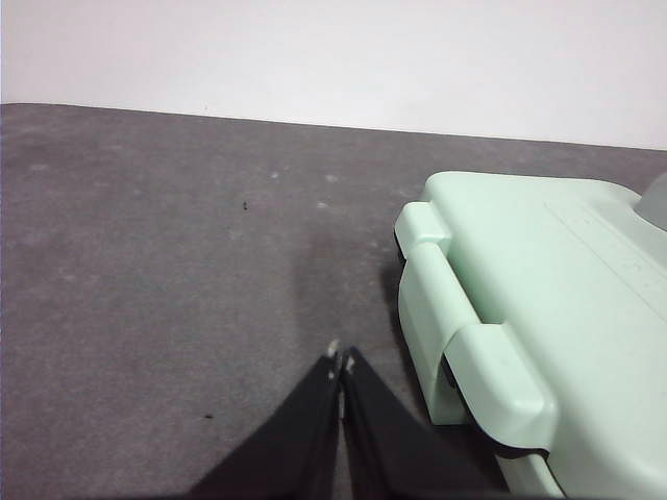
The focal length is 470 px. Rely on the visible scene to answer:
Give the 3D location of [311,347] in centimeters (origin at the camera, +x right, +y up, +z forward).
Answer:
(-1.9, -6.2, 30.3)

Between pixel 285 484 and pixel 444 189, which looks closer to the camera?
pixel 285 484

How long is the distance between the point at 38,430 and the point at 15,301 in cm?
11.1

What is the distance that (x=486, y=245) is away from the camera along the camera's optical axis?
26.2 cm

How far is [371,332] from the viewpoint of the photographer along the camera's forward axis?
32.1 centimetres

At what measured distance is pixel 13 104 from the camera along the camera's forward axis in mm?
632

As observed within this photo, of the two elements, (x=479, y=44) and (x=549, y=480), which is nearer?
(x=549, y=480)

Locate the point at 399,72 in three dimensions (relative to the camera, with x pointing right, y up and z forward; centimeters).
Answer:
(8.4, 25.8, 68.7)

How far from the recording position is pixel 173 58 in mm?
645

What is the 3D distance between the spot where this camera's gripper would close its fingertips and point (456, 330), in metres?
0.109

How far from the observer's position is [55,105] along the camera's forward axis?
645 mm

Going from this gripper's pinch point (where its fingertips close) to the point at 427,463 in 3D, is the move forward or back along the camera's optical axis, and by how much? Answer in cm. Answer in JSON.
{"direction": "back", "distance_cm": 5.2}

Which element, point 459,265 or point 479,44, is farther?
point 479,44

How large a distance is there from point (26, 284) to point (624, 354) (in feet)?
1.155

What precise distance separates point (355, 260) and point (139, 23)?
467 mm

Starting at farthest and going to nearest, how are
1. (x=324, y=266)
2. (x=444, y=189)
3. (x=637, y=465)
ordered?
(x=324, y=266), (x=444, y=189), (x=637, y=465)

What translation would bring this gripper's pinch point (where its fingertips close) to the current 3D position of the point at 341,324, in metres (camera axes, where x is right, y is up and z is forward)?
(-0.001, -0.021, 0.202)

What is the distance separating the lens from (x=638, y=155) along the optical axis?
73.4cm

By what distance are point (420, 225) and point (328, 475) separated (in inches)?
8.26

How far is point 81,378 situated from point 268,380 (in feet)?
0.332

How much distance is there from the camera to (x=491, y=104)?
2.382ft

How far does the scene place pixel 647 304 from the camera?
0.223 m

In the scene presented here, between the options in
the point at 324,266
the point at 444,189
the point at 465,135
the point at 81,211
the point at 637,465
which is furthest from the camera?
the point at 465,135

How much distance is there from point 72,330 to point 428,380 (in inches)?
8.48

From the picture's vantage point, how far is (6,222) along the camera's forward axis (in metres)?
0.384

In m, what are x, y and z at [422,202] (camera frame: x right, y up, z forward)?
(0.055, 0.032, 0.320)

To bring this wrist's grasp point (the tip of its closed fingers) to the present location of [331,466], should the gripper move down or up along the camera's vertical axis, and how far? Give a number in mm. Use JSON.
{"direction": "down", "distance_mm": 18}
